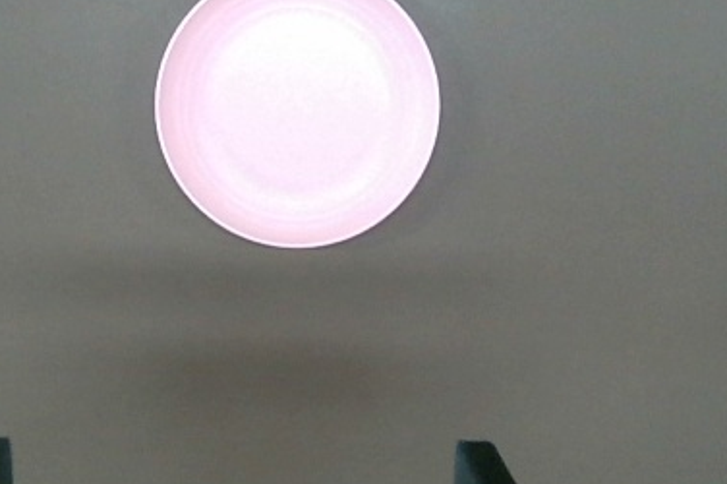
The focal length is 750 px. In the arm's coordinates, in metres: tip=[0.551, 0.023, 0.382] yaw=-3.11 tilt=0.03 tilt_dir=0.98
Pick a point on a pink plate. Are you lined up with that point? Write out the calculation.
Pink plate: pixel (296, 86)
Going straight down, the gripper lands at: (279, 198)
Offset right in the image ≈ 0.015 m
Offset up in the image ≈ 0.080 m
Image right, in the arm's axes = (cos(yaw), sin(yaw)) = (cos(-3.11), sin(-3.11)) = (-1.000, -0.032)
Image up, in the arm's axes = (-sin(yaw), cos(yaw)) = (0.032, -1.000)
Move = offset right × image right + offset up × image up = 0.015 × (-1.000, -0.032) + 0.080 × (0.032, -1.000) = (-0.012, -0.080) m
Goal = tip + move = (0.551, 0.023) + (-0.012, -0.080) = (0.539, -0.057) m
Length of the move = √((-0.012)² + (-0.080)²) = 0.081 m
Lined up (within 0.02 m)? 0.081 ≥ 0.02, so no
